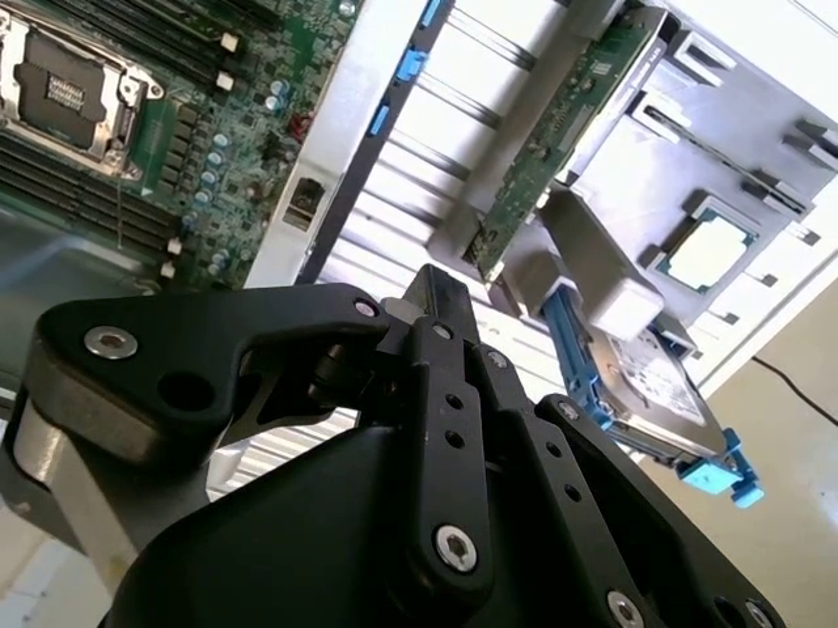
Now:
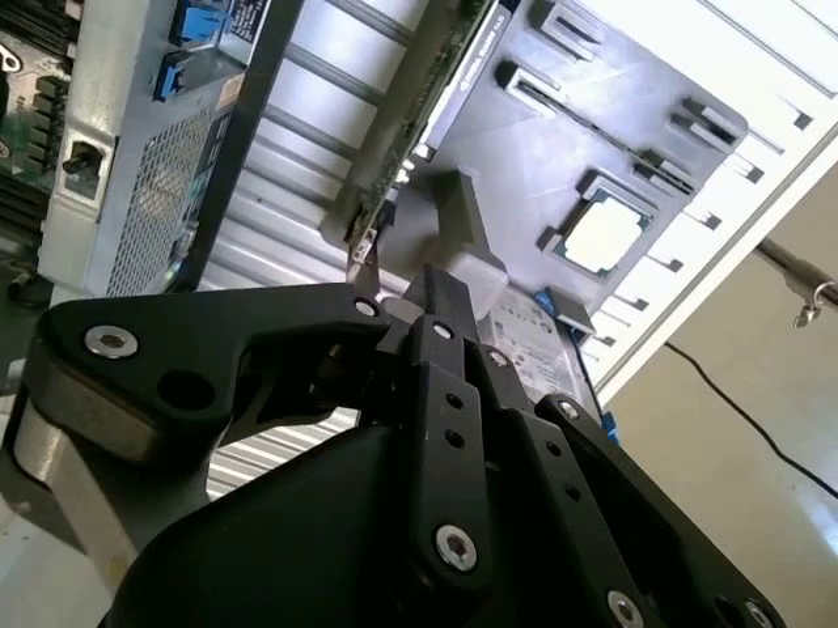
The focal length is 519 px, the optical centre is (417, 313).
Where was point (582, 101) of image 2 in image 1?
[700, 124]
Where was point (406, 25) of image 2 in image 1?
[531, 52]
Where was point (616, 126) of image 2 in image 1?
[730, 147]
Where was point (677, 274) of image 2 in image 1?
[771, 288]
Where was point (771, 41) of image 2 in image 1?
out of view
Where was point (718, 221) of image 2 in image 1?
[817, 238]
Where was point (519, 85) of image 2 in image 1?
[646, 110]
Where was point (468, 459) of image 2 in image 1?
on the gripper
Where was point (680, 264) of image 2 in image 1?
[774, 280]
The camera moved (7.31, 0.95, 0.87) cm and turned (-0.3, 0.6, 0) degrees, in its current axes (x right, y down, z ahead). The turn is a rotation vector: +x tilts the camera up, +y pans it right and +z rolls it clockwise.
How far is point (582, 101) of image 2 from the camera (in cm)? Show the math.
Match in image 1: (700, 124)
Lens distortion: small
Corrected for the turn = (700, 124) rotated by (0.3, -0.6, 0) degrees = (694, 122)
Parallax in x = 694 − 582 = 112 px
Pixels from centre = 694 − 417 = 277 px
Depth = (focal length × move right − pixels from centre × move ahead) / parallax = (519 × 7.31 − 277 × 0.87) / 112 = (3793.89 − 240.99) / 112 = 3552.9 / 112 = 31.7 cm
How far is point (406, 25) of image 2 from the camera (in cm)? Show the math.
Match in image 1: (531, 52)
Lens distortion: small
Corrected for the turn = (531, 52) rotated by (0.3, -0.6, 0) degrees = (526, 49)
Parallax in x = 526 − 406 = 120 px
Pixels from centre = 526 − 417 = 109 px
Depth = (focal length × move right − pixels from centre × move ahead) / parallax = (519 × 7.31 − 109 × 0.87) / 120 = (3793.89 − 94.83) / 120 = 3699.06 / 120 = 30.8 cm
